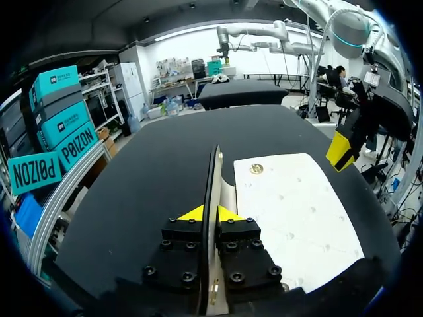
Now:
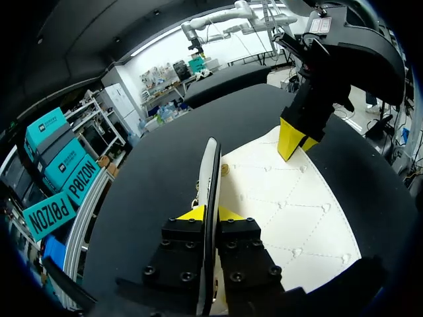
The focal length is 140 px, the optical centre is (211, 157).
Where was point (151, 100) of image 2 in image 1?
[160, 88]
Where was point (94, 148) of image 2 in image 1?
[93, 119]
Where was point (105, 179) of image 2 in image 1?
[100, 152]
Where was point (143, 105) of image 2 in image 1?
[152, 91]
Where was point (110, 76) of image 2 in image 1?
[128, 54]
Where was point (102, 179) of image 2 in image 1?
[97, 152]
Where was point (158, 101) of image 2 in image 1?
[167, 91]
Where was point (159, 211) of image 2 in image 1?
[174, 197]
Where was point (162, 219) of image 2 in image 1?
[177, 206]
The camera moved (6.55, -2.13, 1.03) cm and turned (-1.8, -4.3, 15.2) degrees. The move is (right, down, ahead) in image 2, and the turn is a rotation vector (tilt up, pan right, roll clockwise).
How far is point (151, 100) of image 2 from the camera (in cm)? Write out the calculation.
Match in image 1: (160, 88)
Lens distortion: too large to triangulate
Depth by eye ≈ 421.1 cm
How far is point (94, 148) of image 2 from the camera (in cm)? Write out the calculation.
Match in image 1: (93, 119)
Lens distortion: too large to triangulate
Depth by eye ≈ 227.9 cm
